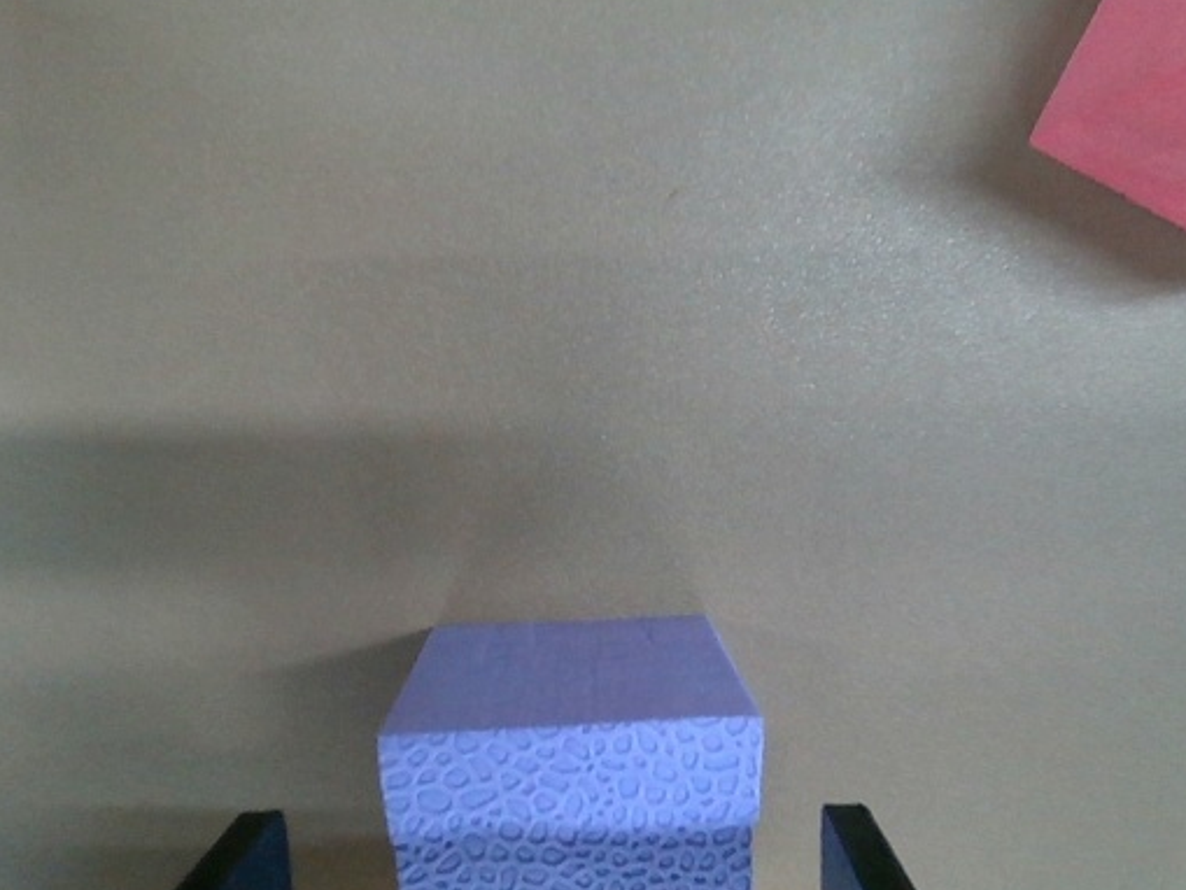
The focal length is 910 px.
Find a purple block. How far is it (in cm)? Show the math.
Position in the image: (572, 765)
Opposite edges: (390, 835), (751, 832)
Apparent size = sqrt((751 - 390)**2 + (835 - 832)**2) = 361 px
Real size ~ 5.5 cm
Distance from the camera = focal length * real size / apparent size = 910 * 5.5 / 361 = 13.9 cm
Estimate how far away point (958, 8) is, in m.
0.180
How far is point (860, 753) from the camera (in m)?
0.204
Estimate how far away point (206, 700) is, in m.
0.196
